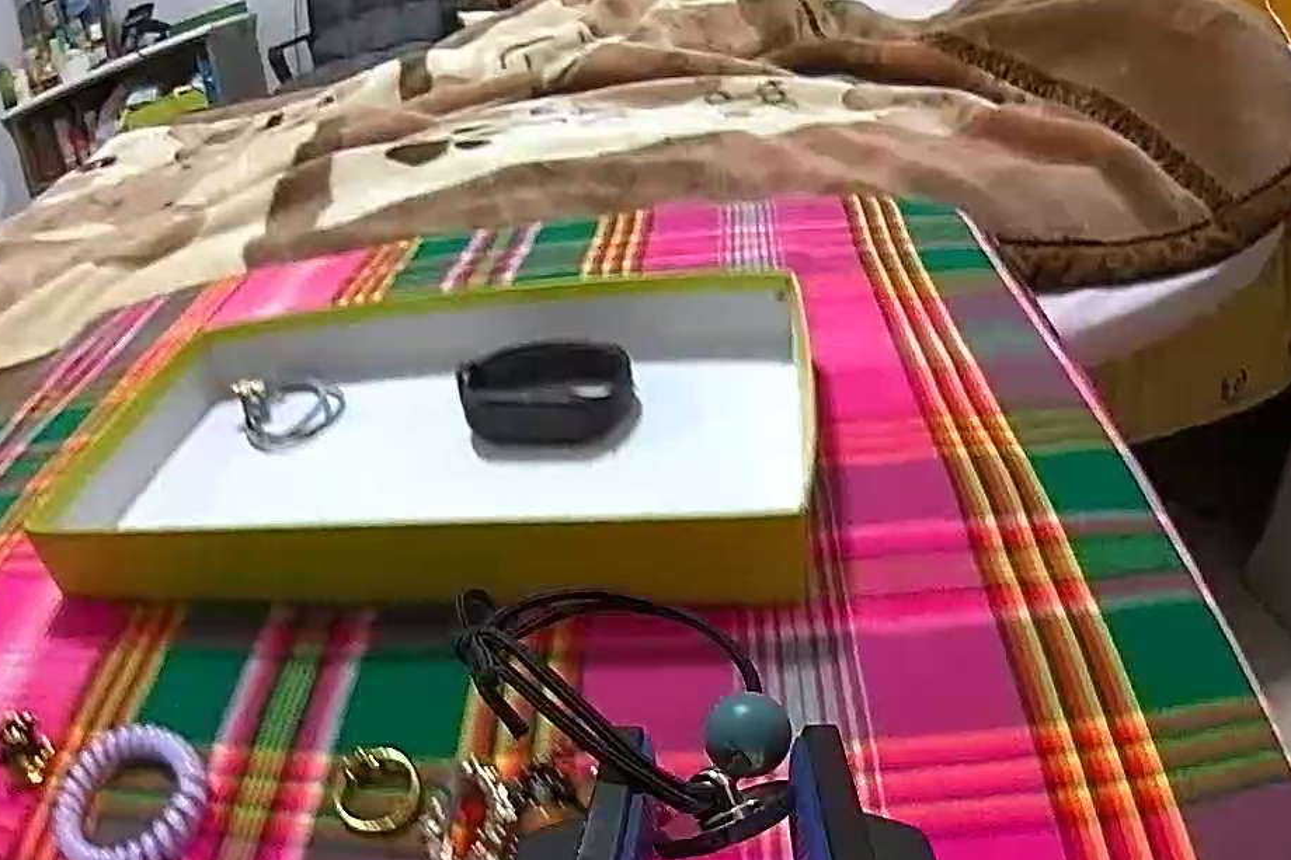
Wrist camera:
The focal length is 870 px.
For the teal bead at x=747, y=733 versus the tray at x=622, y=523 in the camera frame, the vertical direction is down.
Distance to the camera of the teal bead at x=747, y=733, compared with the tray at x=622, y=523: closer.
